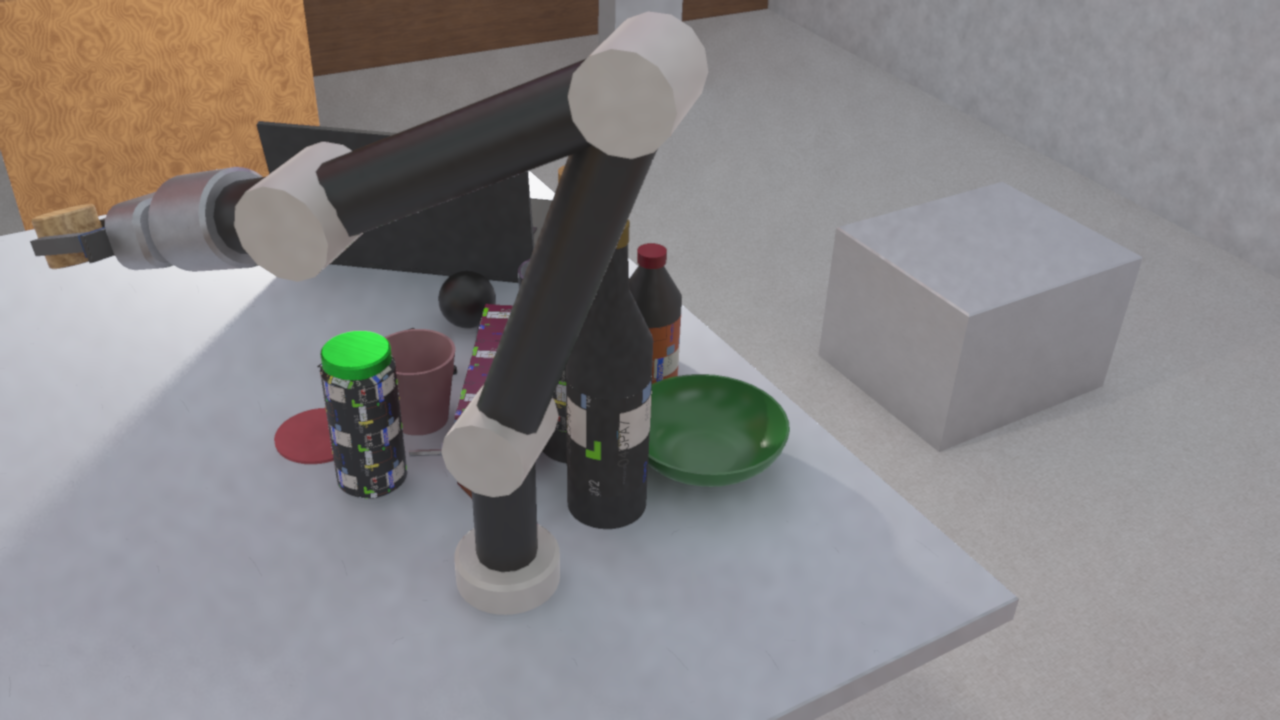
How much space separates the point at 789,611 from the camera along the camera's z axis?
1003 millimetres

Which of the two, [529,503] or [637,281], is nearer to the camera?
[529,503]

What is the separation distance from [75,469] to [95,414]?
3.51 inches

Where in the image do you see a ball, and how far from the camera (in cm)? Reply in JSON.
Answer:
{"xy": [465, 298], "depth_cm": 131.3}

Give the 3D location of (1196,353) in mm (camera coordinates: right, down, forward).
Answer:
(1432, -17, 2992)

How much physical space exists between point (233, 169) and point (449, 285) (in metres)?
0.503

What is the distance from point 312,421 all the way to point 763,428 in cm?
46.3

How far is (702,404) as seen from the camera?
1.217m

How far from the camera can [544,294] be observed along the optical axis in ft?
2.668

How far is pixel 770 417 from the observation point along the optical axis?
118.3 cm

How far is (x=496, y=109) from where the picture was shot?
73.3 cm

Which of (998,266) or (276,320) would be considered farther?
(998,266)

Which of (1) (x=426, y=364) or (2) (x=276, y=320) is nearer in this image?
(1) (x=426, y=364)

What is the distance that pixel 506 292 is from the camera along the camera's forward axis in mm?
1426

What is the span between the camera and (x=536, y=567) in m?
0.989

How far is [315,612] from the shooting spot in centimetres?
98.7

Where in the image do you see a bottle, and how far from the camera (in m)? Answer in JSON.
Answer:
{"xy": [609, 404], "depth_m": 1.000}

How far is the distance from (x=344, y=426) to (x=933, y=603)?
0.547 meters

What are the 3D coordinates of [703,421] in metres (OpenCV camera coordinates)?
(0.066, 0.064, 1.210)
